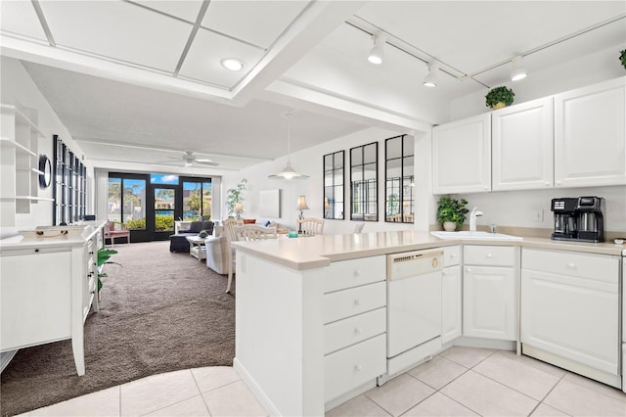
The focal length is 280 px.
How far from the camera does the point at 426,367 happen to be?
6.98 feet

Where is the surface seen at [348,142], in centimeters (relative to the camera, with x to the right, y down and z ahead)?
(66, -122, 529)

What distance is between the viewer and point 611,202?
232 cm

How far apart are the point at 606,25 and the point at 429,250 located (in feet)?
6.91

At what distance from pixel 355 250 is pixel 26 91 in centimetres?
350

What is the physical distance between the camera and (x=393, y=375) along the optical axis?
1.98 meters

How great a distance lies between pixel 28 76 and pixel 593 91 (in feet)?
16.6

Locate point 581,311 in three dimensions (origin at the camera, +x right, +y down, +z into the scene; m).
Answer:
(1.86, 0.71, 1.97)

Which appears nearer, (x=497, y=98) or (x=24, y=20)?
(x=24, y=20)

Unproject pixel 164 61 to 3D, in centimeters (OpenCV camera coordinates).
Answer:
(-107, -107, 207)

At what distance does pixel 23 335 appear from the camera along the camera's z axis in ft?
5.73

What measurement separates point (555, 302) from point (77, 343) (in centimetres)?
337

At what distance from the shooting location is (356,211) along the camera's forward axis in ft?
16.7

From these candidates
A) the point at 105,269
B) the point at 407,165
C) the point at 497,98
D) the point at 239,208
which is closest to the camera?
the point at 497,98

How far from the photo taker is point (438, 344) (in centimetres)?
221

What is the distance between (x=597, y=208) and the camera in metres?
2.18

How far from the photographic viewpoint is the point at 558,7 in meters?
1.92

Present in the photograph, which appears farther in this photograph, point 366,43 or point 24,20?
point 366,43

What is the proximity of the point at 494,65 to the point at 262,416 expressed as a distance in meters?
3.36

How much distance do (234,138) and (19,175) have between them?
3.69 m

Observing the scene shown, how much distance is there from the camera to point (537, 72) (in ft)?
9.12

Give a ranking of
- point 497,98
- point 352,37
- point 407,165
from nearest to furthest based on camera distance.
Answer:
point 352,37 < point 497,98 < point 407,165

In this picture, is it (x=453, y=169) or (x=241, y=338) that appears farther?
(x=453, y=169)
